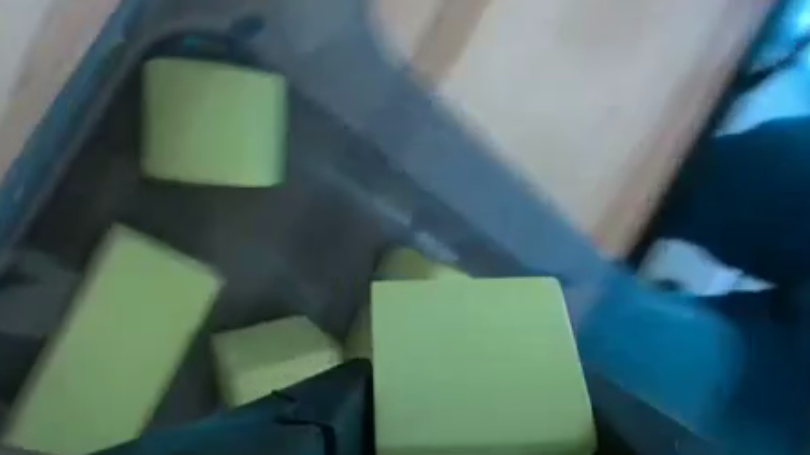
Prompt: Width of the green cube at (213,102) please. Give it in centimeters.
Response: about 3.7cm

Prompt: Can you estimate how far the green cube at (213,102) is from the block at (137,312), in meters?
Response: about 0.060m

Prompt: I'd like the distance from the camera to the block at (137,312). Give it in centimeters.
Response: about 16.1cm

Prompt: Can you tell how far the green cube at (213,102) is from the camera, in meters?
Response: about 0.150m

